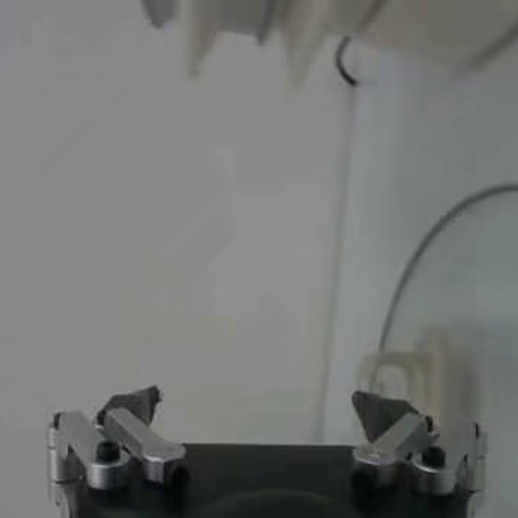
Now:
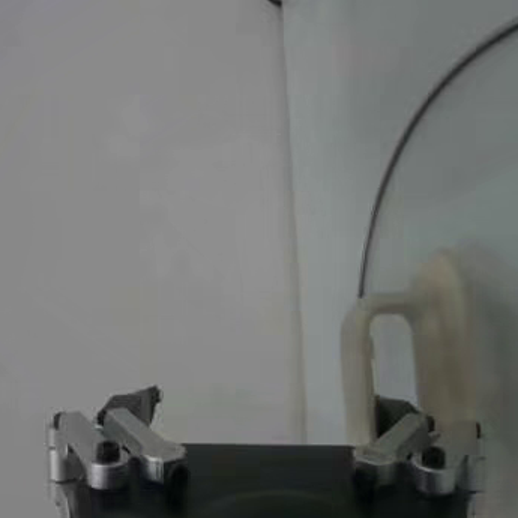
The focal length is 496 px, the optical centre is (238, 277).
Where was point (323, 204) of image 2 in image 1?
[364, 264]
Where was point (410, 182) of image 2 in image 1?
[430, 268]
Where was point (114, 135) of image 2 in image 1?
[200, 178]
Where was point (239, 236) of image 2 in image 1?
[290, 275]
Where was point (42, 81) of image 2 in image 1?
[149, 127]
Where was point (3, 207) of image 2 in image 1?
[103, 225]
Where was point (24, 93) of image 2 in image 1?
[133, 135]
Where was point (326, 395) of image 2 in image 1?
[343, 421]
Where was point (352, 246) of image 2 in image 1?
[381, 304]
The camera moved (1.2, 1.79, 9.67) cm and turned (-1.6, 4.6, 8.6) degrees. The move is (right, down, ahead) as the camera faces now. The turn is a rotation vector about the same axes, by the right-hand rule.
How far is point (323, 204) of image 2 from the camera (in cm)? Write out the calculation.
Match in image 1: (364, 264)
Lens distortion: small
Without the rotation = (364, 264) rotated by (1.6, -4.6, -8.6) degrees = (318, 235)
Shift in y = 235 - 204 = 31 px
Pixels from centre = 235 - 277 = -42 px
Depth = (focal length * move down - pixels from centre * move ahead) / shift = (496 * 1.79 - (-42) * 9.67) / 31 = (887.84 - (-406.14)) / 31 = 1293.98 / 31 = 41.7 cm
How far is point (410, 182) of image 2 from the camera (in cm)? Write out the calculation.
Match in image 1: (430, 268)
Lens distortion: small
Without the rotation = (430, 268) rotated by (1.6, -4.6, -8.6) degrees = (382, 230)
Shift in y = 230 - 182 = 48 px
Pixels from centre = 230 - 277 = -47 px
Depth = (focal length * move down - pixels from centre * move ahead) / shift = (496 * 1.79 - (-47) * 9.67) / 48 = (887.84 - (-454.49)) / 48 = 1342.33 / 48 = 28.0 cm
